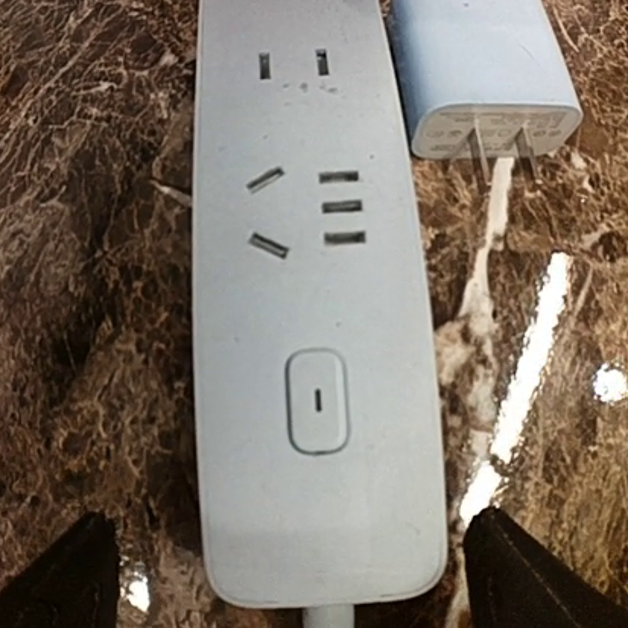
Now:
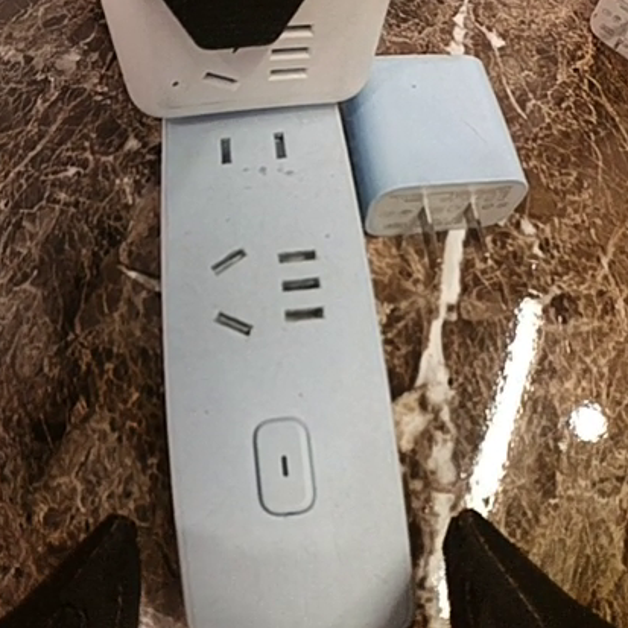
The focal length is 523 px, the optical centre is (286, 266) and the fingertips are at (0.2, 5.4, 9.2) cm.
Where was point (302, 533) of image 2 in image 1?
[333, 474]
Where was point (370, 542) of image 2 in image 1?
[404, 487]
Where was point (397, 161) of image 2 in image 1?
[449, 78]
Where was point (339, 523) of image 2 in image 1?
[373, 465]
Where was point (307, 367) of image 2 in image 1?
[346, 294]
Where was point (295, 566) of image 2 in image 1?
[324, 509]
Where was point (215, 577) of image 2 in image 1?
[236, 517]
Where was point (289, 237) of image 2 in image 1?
[331, 157]
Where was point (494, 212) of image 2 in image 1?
[546, 140]
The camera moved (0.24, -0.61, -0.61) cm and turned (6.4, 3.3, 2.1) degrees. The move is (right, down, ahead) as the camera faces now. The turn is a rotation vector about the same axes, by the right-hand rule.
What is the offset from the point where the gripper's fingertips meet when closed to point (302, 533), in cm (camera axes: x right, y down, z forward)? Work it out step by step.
In image 1: (333, 474)
Lens distortion: too large to triangulate
Depth by eye: about 8.7 cm
Right of the camera: about 0.3 cm
Down from the camera: about 4.9 cm
Offset = (right, down, depth) - fingertips = (0.3, 4.9, 8.7) - (0.2, 5.4, 9.2) = (0.1, -0.5, -0.5) cm
Would the fingertips close on that exact spot? yes
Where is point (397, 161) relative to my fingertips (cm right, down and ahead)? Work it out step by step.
In image 1: (449, 78)
Lens distortion: too large to triangulate
Depth by eye: about 11.9 cm
Right of the camera = (x - centre x) * depth / focal length = (397 - 286) * 11.9 / 523 = 2.5 cm
Down from the camera = (y - centre y) * depth / focal length = (161 - 266) * 11.9 / 523 = -2.4 cm
Offset = (right, down, depth) - fingertips = (2.5, -2.4, 11.9) - (0.2, 5.4, 9.2) = (2.3, -7.8, 2.7) cm
Would the fingertips close on that exact spot? no
